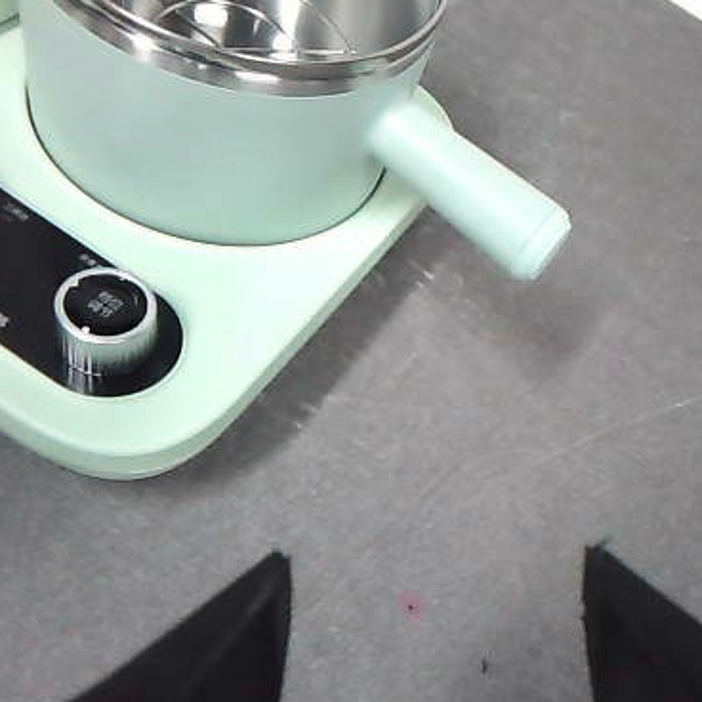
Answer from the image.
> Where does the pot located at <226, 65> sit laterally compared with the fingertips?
Left by 6.7 centimetres.
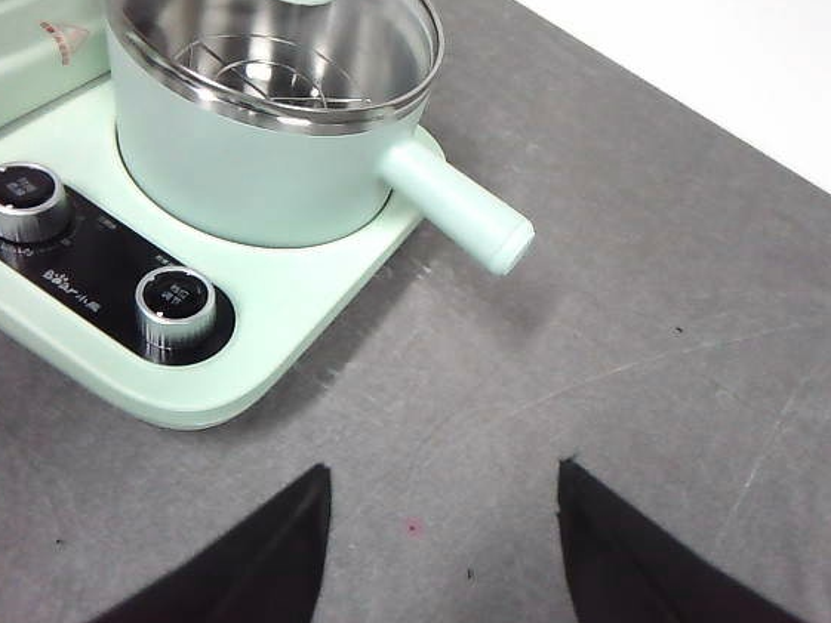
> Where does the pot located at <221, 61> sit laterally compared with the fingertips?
Left by 12.2 centimetres.
